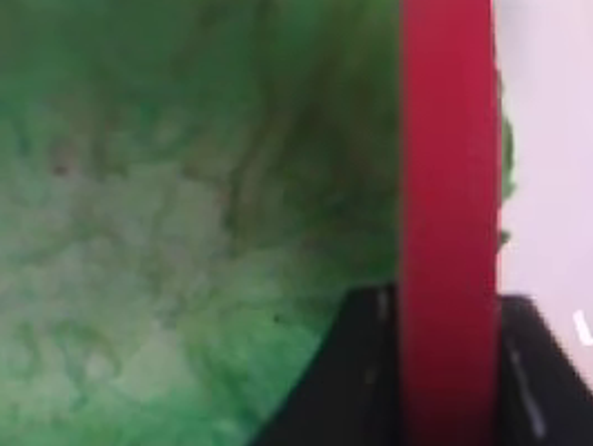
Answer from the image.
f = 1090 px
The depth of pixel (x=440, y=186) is 0.085 meters.
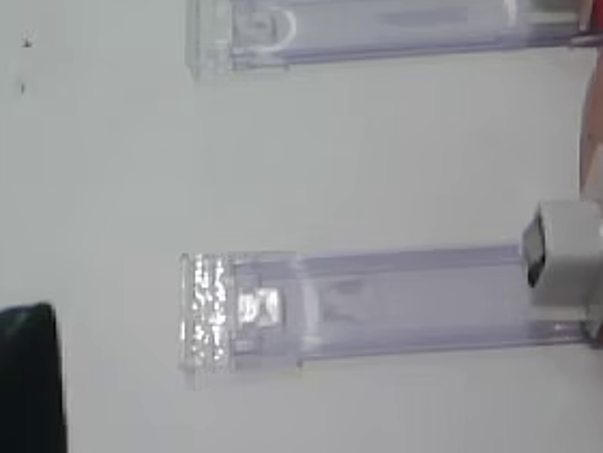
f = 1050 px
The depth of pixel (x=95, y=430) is 0.325 meters.
